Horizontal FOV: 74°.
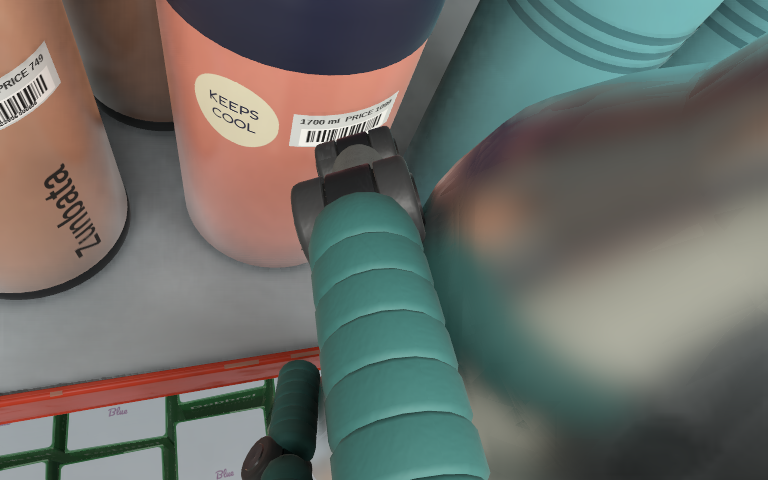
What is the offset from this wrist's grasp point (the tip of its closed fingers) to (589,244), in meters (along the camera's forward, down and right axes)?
(-0.122, -0.019, 0.014)

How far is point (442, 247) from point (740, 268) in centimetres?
3.4

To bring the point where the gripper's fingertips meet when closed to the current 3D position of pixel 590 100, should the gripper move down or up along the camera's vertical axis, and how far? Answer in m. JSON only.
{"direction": "up", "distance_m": 0.037}

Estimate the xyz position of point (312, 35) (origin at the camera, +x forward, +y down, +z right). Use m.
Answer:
(0.163, -0.065, -0.023)

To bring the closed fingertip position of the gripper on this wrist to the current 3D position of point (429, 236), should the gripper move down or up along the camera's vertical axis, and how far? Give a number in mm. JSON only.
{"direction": "up", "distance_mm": 20}

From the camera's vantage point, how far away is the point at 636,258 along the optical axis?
50 millimetres

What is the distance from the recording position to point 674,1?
19.2 centimetres

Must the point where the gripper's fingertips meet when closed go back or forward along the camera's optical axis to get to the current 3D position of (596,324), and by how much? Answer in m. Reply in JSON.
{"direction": "back", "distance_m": 0.123}

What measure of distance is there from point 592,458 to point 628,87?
0.043 m

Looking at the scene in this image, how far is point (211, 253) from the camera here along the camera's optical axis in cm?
32.0

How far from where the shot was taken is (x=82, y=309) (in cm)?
28.6

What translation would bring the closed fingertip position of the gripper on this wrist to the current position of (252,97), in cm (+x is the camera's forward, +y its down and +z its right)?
(1.4, -7.2, -5.5)

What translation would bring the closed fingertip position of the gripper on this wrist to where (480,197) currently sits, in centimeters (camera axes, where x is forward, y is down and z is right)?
(-10.9, -2.5, 0.6)

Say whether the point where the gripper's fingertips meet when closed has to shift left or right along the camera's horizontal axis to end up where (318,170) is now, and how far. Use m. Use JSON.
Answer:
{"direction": "left", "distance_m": 0.021}

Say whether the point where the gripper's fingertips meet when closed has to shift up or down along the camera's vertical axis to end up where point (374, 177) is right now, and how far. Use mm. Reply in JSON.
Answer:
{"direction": "up", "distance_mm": 29}

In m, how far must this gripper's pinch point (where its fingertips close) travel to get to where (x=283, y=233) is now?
0.126

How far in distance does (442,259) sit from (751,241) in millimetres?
34

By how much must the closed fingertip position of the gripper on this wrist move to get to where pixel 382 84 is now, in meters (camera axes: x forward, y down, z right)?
(0.024, -0.080, -0.008)

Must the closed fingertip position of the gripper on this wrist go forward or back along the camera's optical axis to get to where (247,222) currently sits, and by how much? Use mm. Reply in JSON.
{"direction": "forward", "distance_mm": 97}

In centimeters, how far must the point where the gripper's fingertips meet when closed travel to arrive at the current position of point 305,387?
4.8
